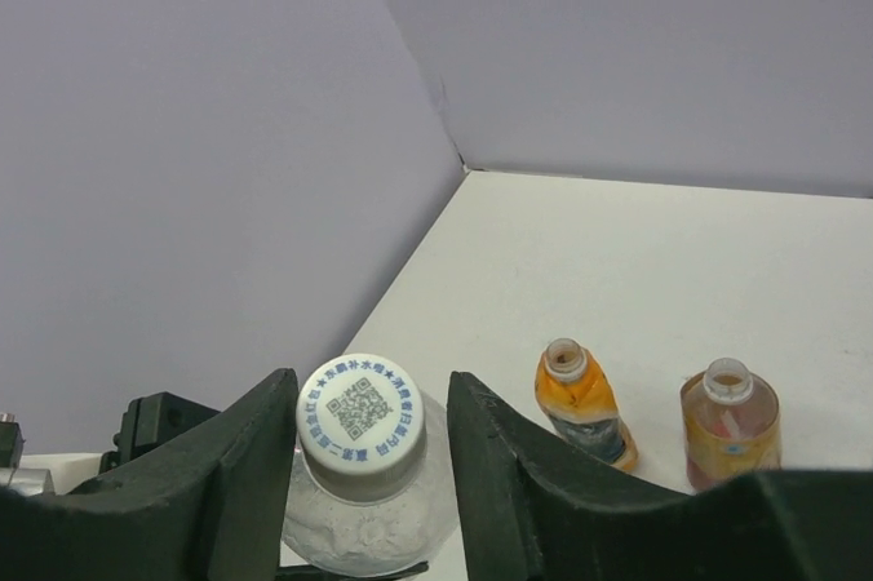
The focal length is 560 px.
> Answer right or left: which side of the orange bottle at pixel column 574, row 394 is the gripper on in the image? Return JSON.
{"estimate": "left"}
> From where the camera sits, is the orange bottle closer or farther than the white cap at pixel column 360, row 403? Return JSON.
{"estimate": "farther"}
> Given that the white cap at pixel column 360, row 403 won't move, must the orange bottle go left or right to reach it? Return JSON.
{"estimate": "left"}
